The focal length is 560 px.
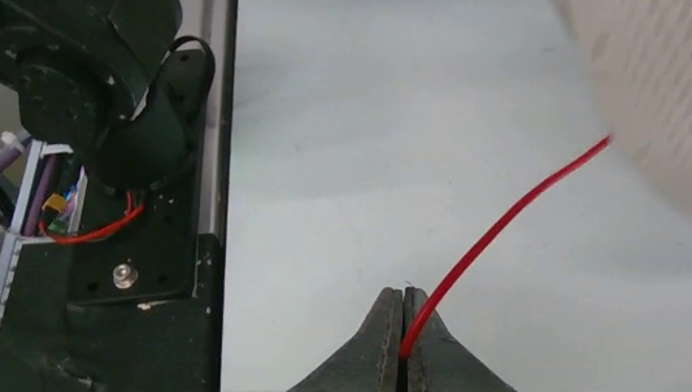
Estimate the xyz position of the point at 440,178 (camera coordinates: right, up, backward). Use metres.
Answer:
(0.063, 0.011, -0.362)

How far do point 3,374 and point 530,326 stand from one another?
0.952 feet

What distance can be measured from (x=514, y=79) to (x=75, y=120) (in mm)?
283

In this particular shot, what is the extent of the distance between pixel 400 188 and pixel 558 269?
111 millimetres

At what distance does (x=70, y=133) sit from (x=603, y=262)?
29.7 cm

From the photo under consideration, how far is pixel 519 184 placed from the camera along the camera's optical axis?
353 millimetres

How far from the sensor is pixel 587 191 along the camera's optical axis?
346 mm

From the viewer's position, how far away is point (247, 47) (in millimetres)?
447

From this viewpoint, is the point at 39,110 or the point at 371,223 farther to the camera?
the point at 371,223

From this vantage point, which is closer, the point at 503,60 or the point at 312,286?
the point at 312,286

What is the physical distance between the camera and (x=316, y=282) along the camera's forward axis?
0.331 m

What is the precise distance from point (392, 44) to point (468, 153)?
0.381 feet

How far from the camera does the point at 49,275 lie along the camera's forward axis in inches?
13.67

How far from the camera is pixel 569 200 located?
34.3cm

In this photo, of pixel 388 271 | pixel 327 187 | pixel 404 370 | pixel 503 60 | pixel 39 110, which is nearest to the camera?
pixel 404 370

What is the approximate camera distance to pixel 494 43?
42.6 centimetres

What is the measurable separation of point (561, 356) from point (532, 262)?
0.058 meters

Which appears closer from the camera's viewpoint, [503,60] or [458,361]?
[458,361]

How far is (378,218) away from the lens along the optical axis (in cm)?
35.0

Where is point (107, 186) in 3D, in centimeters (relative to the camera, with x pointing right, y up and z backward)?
(-14.4, 0.5, -35.8)

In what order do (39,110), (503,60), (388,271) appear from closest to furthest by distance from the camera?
(39,110), (388,271), (503,60)

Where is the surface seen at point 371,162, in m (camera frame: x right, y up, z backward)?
(0.018, 0.021, -0.375)

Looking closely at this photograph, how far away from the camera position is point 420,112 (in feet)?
1.297
